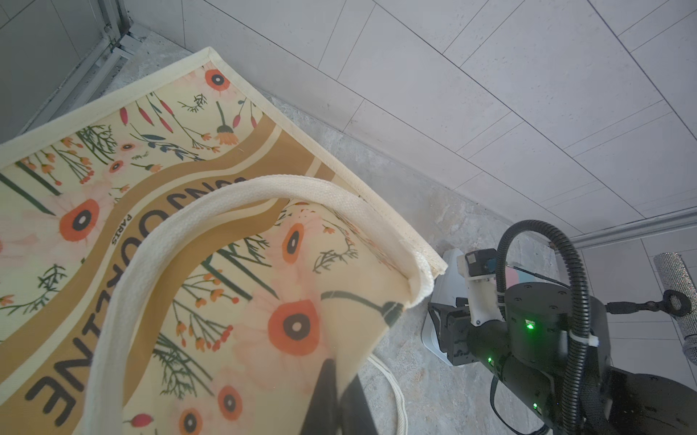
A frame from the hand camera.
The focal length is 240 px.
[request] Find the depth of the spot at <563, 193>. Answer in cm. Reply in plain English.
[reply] Along the camera's viewing axis, the spot at <563, 193> is 58.7 centimetres out.
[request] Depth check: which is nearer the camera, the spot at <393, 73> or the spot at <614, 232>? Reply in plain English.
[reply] Depth-wise, of the spot at <393, 73> and the spot at <614, 232>, the nearer is the spot at <393, 73>.
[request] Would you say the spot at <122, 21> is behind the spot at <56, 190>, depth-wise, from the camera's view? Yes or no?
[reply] yes
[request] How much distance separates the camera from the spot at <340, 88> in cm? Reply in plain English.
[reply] The spot at <340, 88> appears at a camera distance of 42.6 centimetres.
